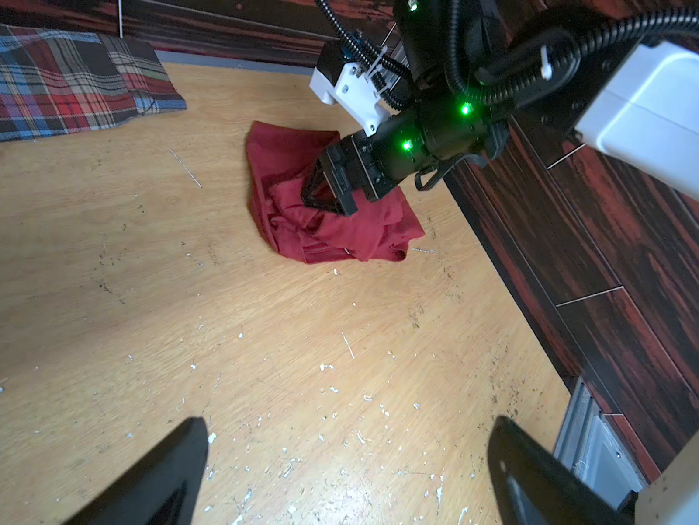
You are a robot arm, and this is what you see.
(1) The side wall at <592, 228> or the plaid sleeve at <47, 91>: which one is nearer the camera?
Solution: the plaid sleeve
(2) Which has the lower depth value, the spot at pixel <255, 275> or the spot at pixel <99, 390>?
Solution: the spot at pixel <99, 390>
(3) How far away from the viewer does the spot at pixel <283, 348> sit?
Solution: approximately 30.7 centimeters
(4) Tell me how much more distant the spot at pixel <621, 301> is than the spot at pixel <287, 331>.
Solution: approximately 22.4 centimeters
(5) When you look at this picture and think about how far things are from the camera, which would you say is nearer, the spot at pixel <247, 141> or the spot at pixel <349, 413>?
Solution: the spot at pixel <349, 413>
(6) Tell me how far it is between the spot at pixel <247, 141> and the side wall at <592, 228>.
Solution: approximately 58.5 centimeters
(7) Distance between the plaid sleeve at <47, 91> and the spot at pixel <621, 301> please
Solution: approximately 83.4 centimeters
